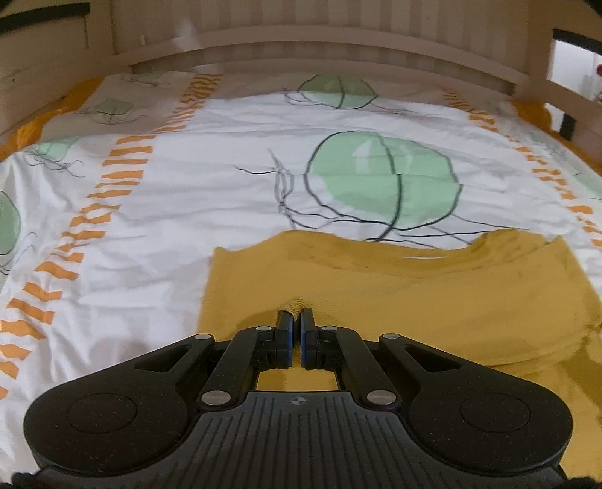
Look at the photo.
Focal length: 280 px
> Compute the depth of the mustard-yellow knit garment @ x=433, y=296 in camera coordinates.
0.227m
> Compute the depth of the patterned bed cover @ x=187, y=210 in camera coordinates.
0.332m
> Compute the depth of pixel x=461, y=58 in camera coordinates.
0.804m
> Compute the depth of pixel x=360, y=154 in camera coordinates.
0.422m
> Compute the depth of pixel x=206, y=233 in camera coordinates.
0.300m
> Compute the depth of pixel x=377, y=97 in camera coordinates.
0.709m
